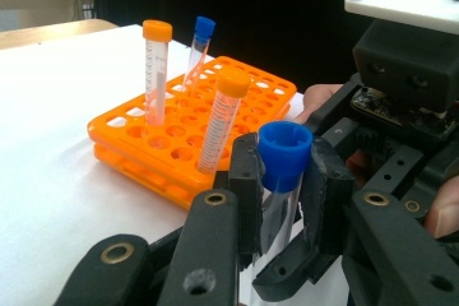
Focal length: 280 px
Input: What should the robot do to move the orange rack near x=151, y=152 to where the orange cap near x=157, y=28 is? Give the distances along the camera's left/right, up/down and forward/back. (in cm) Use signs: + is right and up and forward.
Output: [1.0, 9.0, -1.6]
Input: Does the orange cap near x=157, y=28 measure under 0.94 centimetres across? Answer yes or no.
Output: No.
